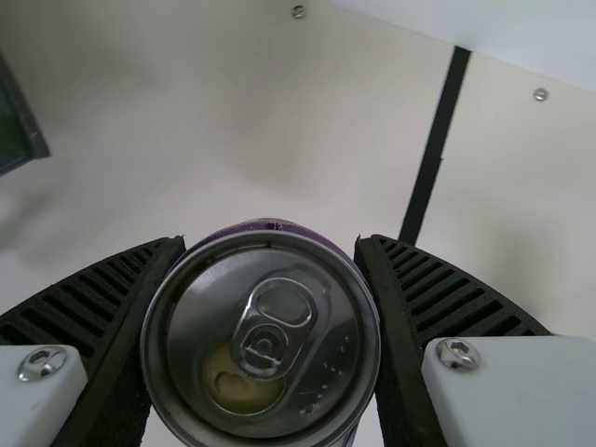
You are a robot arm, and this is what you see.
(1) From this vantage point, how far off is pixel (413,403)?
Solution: 2.5 in
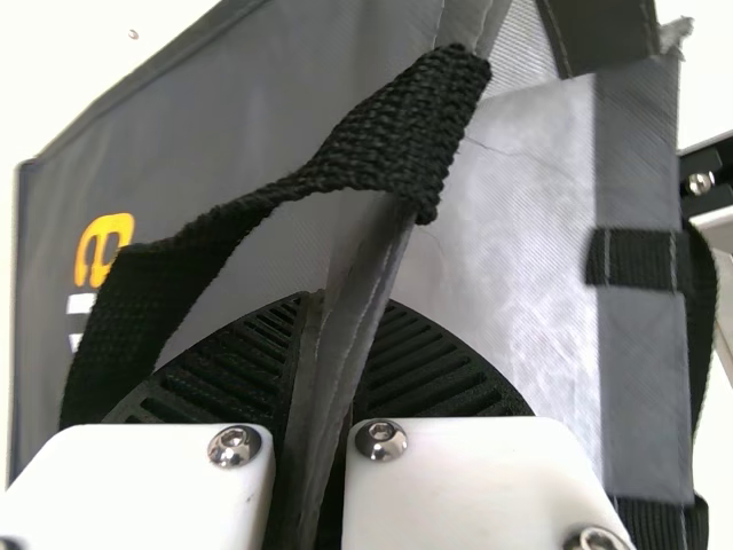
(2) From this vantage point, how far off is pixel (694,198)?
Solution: 10.3 in
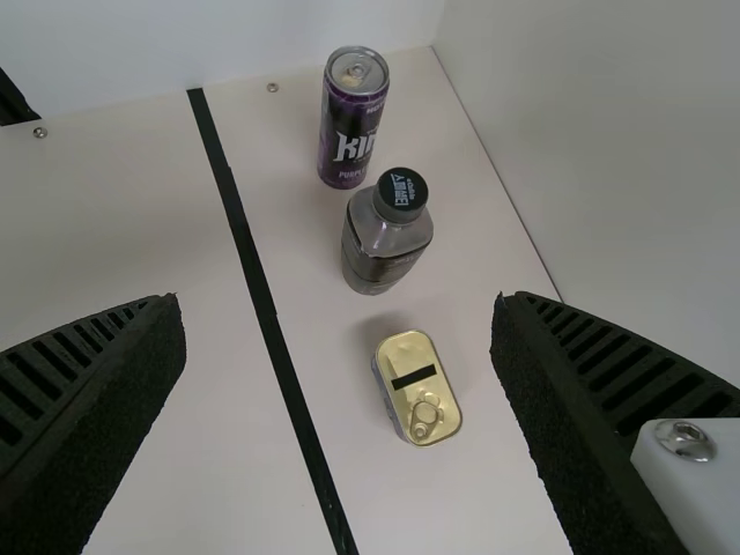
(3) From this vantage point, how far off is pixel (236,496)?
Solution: 15.6 in
